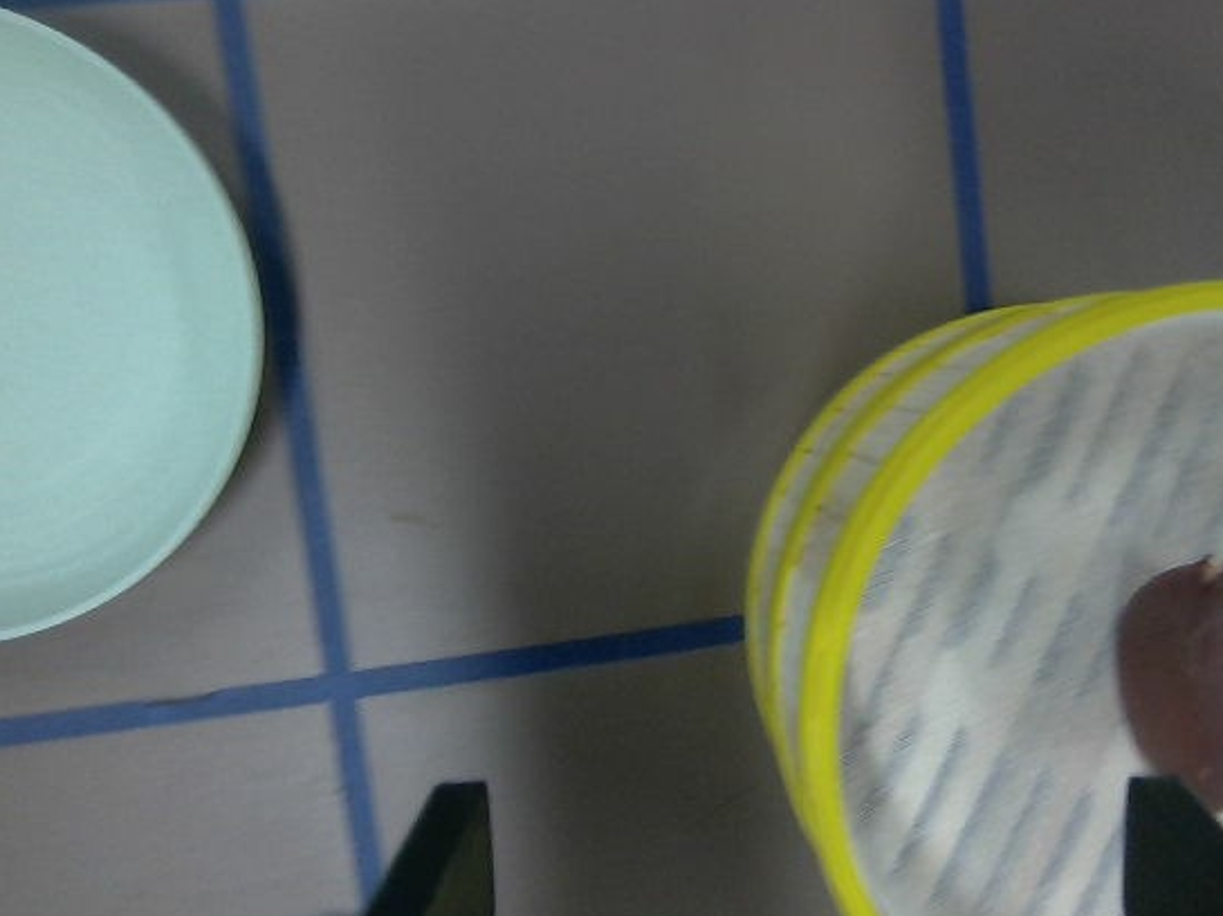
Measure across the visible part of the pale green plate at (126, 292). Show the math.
Real size ≈ 17.3 cm
Opposite edges: (129, 79), (129, 584)
Size in the image = 584 - 79 = 505 px
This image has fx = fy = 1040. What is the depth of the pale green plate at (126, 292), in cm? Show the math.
Depth = focal length × real size / size in the image = 1040 × 17.3 / 505 = 35.6 cm
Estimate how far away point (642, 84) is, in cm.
37.3
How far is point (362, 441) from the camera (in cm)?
37.3
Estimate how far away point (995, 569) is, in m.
0.308
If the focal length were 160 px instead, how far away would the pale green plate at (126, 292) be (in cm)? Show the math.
Depth = focal length × real size / size in the image = 160 × 17.3 / 505 = 5.5 cm
